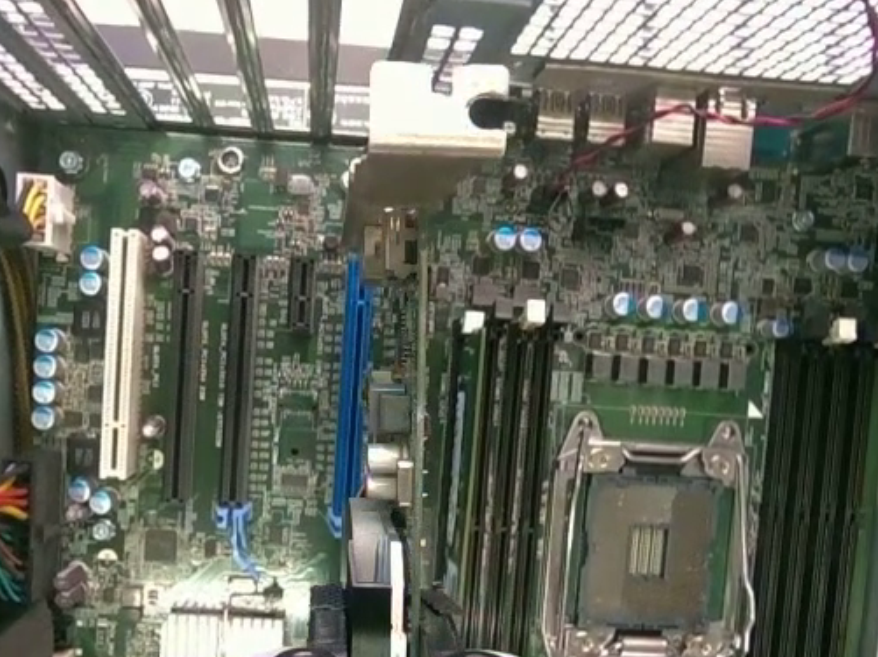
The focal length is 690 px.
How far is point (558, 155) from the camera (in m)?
0.249
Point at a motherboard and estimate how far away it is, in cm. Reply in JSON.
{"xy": [603, 377], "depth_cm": 25.2}
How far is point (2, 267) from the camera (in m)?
0.229
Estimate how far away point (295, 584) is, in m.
0.256
